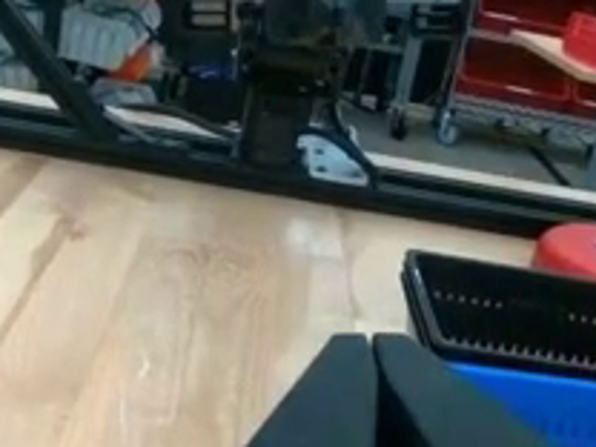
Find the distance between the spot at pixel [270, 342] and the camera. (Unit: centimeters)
about 51.7 centimeters

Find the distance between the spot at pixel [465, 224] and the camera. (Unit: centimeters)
about 75.9 centimeters

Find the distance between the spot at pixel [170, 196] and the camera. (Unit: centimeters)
about 70.6 centimeters

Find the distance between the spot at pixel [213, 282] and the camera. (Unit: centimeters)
about 57.5 centimeters

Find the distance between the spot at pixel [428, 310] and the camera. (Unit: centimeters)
about 43.3 centimeters

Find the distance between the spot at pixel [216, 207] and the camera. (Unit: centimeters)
about 69.7 centimeters

